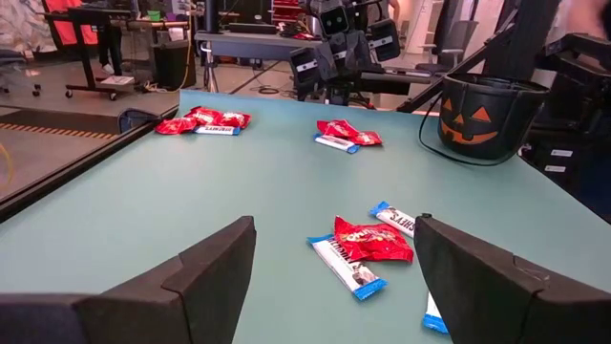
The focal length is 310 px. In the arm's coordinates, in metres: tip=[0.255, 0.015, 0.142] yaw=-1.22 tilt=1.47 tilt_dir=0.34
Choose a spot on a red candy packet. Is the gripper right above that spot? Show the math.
Red candy packet: pixel (372, 242)
Spot straight below the gripper: below the picture
Error right in the picture ≈ 0.068 m
Error up in the picture ≈ 0.173 m
Picture right, in the arm's axes = (cos(yaw), sin(yaw)) = (cos(-1.22), sin(-1.22)) = (0.344, -0.939)
Picture up, in the arm's axes = (-sin(yaw), cos(yaw)) = (0.939, 0.344)
Move = error right · picture right + error up · picture up = 0.068 · (0.344, -0.939) + 0.173 · (0.939, 0.344) = (0.186, -0.004) m
Goal = tip + move = (0.255, 0.015) + (0.186, -0.004) = (0.441, 0.011) m
Length of the move = √(0.186² + (-0.004)²) = 0.186 m
Lined up (within 0.02 m)? 0.186 ≥ 0.02, so no
